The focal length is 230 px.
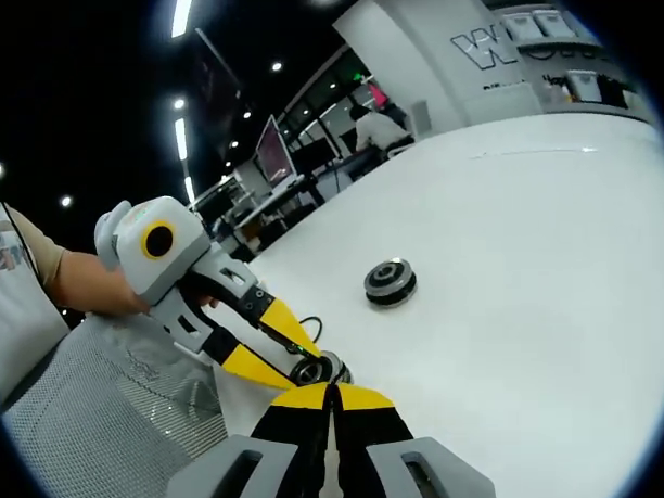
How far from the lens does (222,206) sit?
3.238 meters

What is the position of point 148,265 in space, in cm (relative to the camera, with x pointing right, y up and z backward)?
(-10.6, -0.7, -10.1)

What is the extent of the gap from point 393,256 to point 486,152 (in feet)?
1.221

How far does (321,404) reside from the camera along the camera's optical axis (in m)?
0.078

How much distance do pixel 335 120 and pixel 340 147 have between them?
1.649 ft

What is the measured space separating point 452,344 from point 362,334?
6.9 centimetres

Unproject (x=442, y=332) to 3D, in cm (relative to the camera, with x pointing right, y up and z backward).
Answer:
(6.9, -5.1, -12.4)

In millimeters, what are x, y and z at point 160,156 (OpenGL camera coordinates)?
(-2507, 1425, -2475)

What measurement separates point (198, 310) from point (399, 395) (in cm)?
14.5

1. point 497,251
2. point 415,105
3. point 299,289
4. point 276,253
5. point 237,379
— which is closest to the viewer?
point 497,251

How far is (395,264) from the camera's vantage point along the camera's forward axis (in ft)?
0.607

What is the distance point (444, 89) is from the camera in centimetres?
154.3

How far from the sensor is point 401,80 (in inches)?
68.09

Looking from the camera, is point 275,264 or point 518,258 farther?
point 275,264

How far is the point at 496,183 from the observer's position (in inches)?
9.68

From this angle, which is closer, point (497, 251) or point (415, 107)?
point (497, 251)

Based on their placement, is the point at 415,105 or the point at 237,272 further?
the point at 415,105

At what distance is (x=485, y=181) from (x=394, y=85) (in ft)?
7.355

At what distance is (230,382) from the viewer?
18.8 cm

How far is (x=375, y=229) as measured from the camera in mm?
322

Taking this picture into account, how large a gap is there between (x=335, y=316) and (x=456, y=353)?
115 mm

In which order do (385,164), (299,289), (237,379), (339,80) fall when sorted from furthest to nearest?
(339,80) > (385,164) > (299,289) > (237,379)

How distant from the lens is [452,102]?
156.9cm
